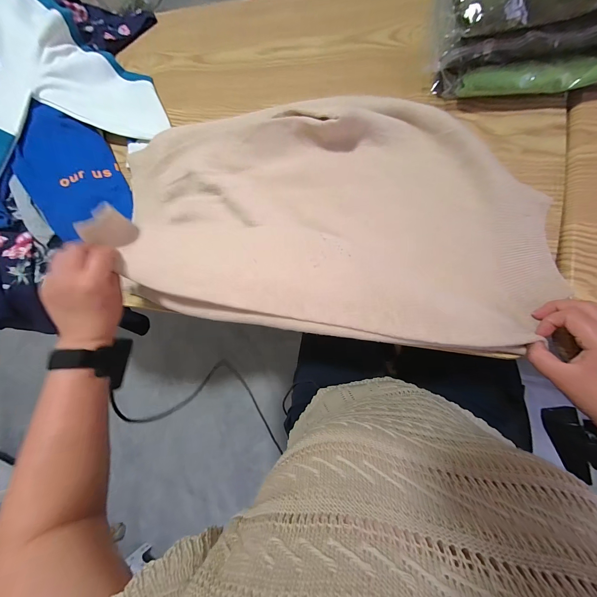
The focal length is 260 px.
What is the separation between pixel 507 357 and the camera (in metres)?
0.305

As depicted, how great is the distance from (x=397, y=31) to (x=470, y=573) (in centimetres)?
62.6

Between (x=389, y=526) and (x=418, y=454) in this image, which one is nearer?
(x=389, y=526)

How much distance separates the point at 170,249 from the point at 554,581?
0.440 m

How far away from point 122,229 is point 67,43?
0.444 meters

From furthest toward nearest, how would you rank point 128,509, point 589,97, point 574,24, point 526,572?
point 128,509 → point 589,97 → point 574,24 → point 526,572

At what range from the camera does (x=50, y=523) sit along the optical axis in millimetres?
237

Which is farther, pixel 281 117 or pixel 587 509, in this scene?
pixel 281 117

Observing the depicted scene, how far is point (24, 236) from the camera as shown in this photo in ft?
1.453

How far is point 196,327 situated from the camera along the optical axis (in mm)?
1313

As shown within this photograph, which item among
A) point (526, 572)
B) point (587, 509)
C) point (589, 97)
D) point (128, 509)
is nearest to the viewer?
point (526, 572)

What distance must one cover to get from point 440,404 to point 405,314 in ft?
0.471

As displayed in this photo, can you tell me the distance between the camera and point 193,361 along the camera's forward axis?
129.9 centimetres

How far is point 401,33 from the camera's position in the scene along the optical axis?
0.410 metres

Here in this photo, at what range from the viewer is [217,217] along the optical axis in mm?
398

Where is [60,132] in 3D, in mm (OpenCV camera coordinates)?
(-412, -287, 458)

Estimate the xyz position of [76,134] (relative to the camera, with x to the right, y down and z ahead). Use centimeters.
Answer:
(-39.2, -28.9, 46.6)

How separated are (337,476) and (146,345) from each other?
1.221 meters

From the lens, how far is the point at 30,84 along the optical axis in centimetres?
44.2

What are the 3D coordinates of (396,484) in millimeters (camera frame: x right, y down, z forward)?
(68, 129, 183)

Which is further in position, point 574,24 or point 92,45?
point 92,45

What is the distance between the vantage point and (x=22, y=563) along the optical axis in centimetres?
21.9

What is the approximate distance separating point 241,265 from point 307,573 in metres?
0.296
